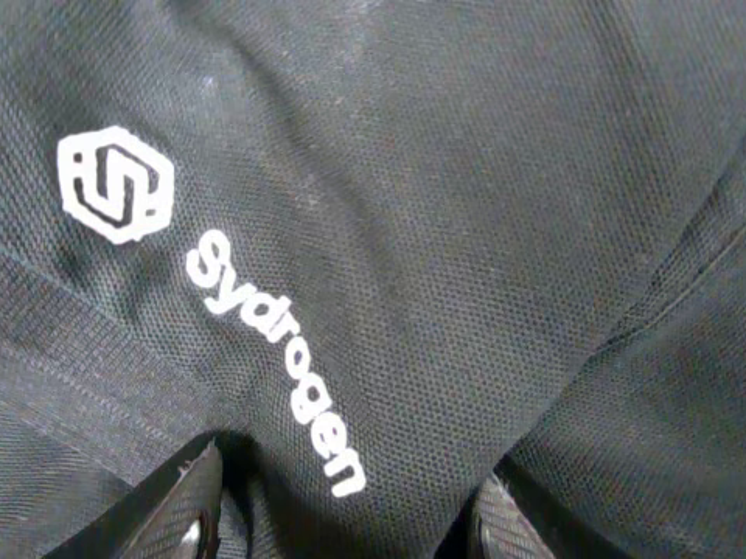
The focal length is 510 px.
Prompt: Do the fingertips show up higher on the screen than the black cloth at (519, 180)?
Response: No.

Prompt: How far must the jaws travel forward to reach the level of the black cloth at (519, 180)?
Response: Around 1.1 cm forward.

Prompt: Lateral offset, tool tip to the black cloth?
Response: Maybe 2.9 cm to the right.

